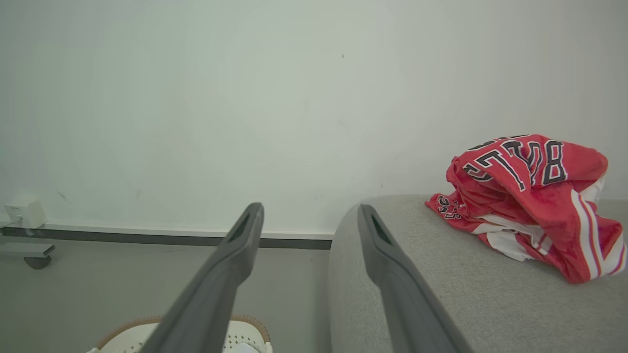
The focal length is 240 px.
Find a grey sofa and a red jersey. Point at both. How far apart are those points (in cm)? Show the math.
Grey sofa: at (484, 301), depth ≈ 24.8 cm
Red jersey: at (533, 196), depth ≈ 27.1 cm
Difference in the image plane ≈ 13.6 cm
Depth difference = 27.1 − 24.8 = 2.3 cm
Distance = √(difference in the image plane² + depth difference²) = √(13.6² + 2.3²) = 13.8 cm
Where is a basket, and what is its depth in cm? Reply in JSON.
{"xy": [245, 338], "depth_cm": 46.6}
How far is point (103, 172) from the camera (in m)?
0.720
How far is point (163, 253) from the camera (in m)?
0.806
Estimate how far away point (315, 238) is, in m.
0.816
